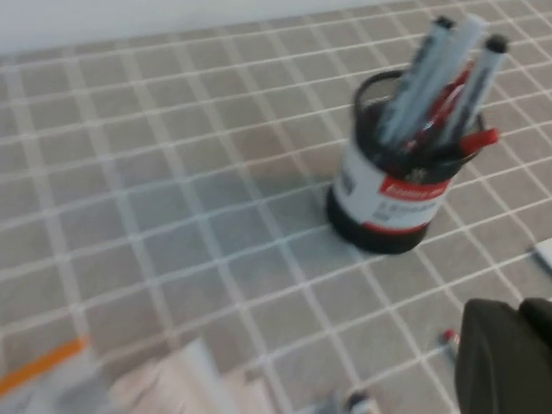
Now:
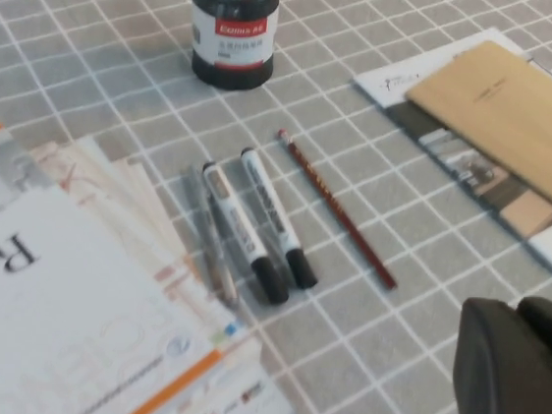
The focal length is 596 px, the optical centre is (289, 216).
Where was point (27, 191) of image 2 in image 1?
out of view
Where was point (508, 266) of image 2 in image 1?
out of view
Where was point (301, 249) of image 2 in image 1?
out of view
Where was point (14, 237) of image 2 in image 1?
out of view
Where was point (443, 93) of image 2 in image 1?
out of view
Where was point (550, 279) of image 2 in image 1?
out of view
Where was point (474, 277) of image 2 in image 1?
out of view
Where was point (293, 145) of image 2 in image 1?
hidden
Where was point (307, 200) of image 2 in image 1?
out of view
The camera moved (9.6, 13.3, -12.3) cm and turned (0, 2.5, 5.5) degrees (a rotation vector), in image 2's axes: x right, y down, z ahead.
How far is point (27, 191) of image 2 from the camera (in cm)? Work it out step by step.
Match in image 1: out of view, so can't triangulate
Estimated depth: about 43.4 cm
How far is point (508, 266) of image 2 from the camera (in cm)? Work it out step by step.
Match in image 1: out of view, so can't triangulate
Estimated depth: about 43.0 cm
